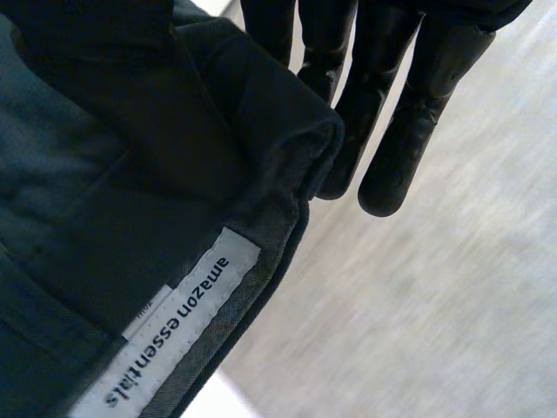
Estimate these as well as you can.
Q1. So how far away from us is the spot at pixel (417,328) in this picture (millimeters)? No need to be exact. Just the number.
A1. 613

Q2. Tell me the distance from the viewpoint to the spot at pixel (447,370). Give it in millimeters. No need to be exact. Just the number.
A2. 583

Q3. How far does the spot at pixel (512,306) sit from the spot at pixel (443,191) (millimeters)? No need to be exact. Just the number.
A3. 224

Q4. From the camera's point of view, is the spot at pixel (531,289) more than 930mm away?
A4. no

Q5. How far is the spot at pixel (531,289) from the spot at pixel (474,233) (millimeters)? No need to be exact. Just the number.
A5. 121

Q6. Estimate the true distance between the spot at pixel (447,370) and the spot at pixel (417,328). Give it in millimeters. No need to be exact. Just the number.
A6. 80

Q7. For this image, is the spot at pixel (352,222) less than 2000mm away from the camera?
A7. yes

